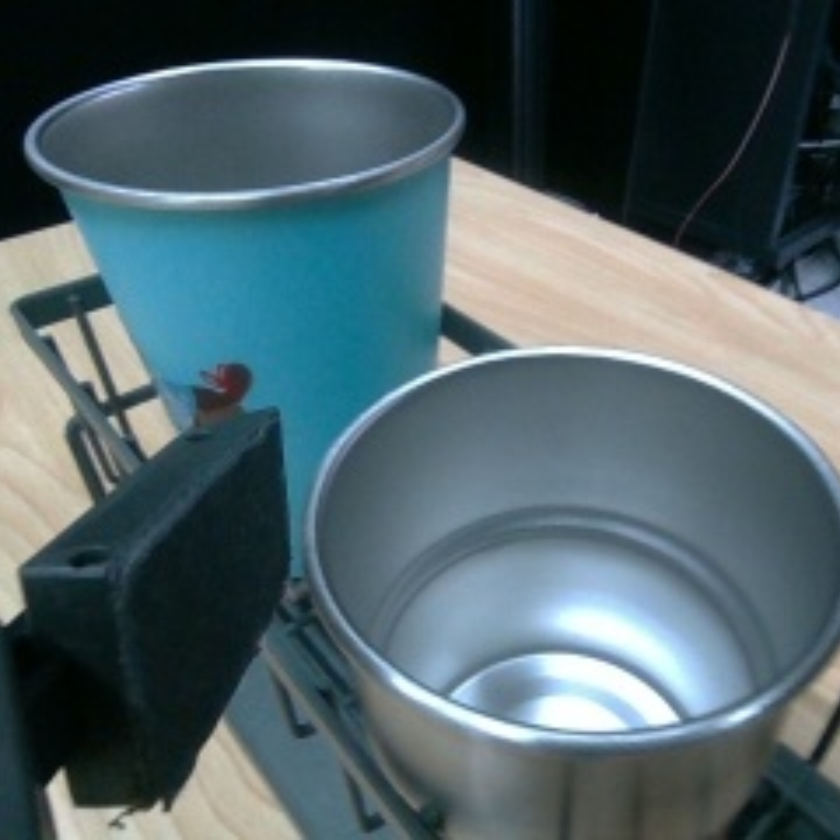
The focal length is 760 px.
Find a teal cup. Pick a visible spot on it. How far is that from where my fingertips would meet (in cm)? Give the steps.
Where the fingertips would meet: at (577, 463), depth ~ 11.2 cm
Teal cup: at (246, 173), depth ~ 19.3 cm
Ahead = object depth - fingertip depth = 19.3 - 11.2 = 8.1 cm
Right of the fingertips ~ -7.7 cm
Down from the fingertips ~ -6.9 cm
Total distance = sqrt(ahead**2 + right**2 + down**2) = sqrt(8.1**2 + (-7.7)**2 + (-6.9)**2) = 13.1 cm
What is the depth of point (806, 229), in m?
1.673
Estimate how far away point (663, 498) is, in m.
0.151
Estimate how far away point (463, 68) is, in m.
1.439
